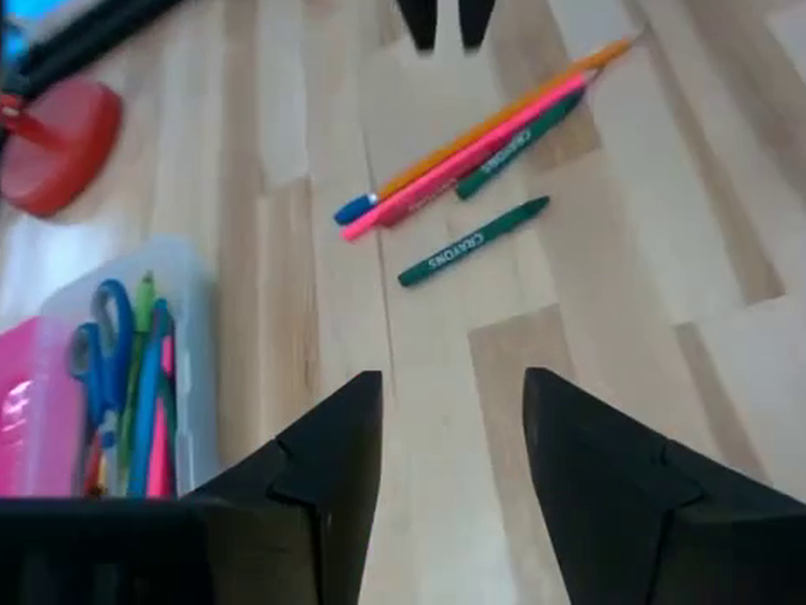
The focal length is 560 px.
From the camera's view, is it false that the green crayon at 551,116 is to the right of the gripper?
no
If the goal is to get the short green pencil at 529,209 nearer the photo's vertical midline, should I tap its left or right side?
right
Which has less clearance from the photo's top edge, the green crayon or the short green pencil at 529,209?
the green crayon
If the screen darkens row by row starting at the bottom, which of the short green pencil at 529,209 or the green crayon goes dark first?
the short green pencil
After giving the photo a quarter turn to the left, is the gripper below or above the green crayon?
below
